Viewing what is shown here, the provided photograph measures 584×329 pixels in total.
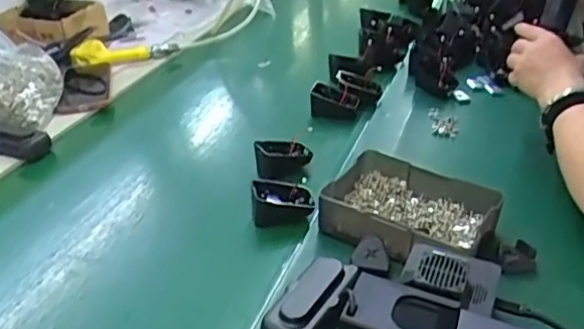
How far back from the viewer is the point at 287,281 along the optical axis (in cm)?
54.9

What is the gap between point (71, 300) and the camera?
1.849 ft

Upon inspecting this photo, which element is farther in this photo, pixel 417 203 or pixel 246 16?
pixel 246 16

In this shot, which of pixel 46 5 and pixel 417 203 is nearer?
pixel 417 203

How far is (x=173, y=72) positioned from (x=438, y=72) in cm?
48.1

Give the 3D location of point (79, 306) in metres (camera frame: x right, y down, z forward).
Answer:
(-0.197, 0.131, 0.562)

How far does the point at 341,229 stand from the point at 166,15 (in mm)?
919

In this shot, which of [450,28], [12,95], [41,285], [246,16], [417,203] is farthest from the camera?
[246,16]

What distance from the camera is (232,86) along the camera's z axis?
109.6 cm

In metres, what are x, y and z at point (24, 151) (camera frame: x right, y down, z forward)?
(-0.347, -0.016, 0.791)

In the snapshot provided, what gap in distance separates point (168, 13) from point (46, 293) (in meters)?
0.91

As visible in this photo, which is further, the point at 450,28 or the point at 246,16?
the point at 246,16

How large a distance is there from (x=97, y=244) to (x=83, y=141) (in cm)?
29.5

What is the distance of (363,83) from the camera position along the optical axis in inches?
36.12

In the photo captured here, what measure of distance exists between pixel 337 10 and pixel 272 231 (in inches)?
49.31

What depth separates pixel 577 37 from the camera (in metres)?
1.18

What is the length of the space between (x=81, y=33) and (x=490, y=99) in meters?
0.69

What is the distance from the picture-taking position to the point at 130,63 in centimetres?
108.9

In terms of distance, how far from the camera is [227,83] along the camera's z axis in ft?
3.60

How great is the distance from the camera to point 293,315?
19.52 inches

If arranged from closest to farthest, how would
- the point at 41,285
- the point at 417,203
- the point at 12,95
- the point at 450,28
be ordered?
1. the point at 41,285
2. the point at 417,203
3. the point at 12,95
4. the point at 450,28

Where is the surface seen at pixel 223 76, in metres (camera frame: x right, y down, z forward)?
(-0.124, -0.159, 1.095)

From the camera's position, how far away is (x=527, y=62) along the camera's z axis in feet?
2.51
